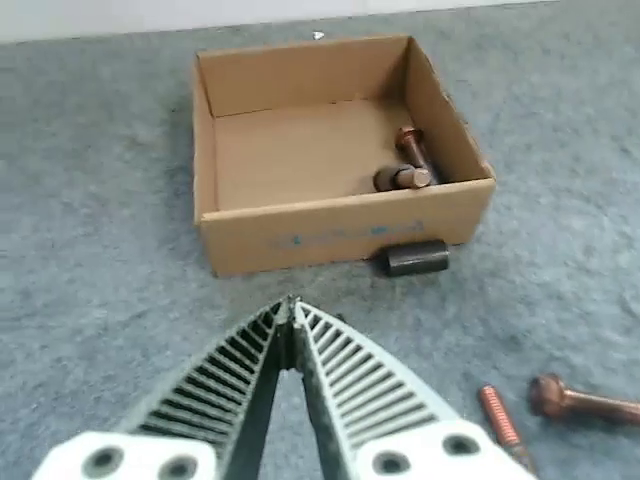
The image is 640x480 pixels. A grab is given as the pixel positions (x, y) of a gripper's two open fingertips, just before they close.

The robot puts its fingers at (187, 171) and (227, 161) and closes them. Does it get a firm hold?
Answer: Yes

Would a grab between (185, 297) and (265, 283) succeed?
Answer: No

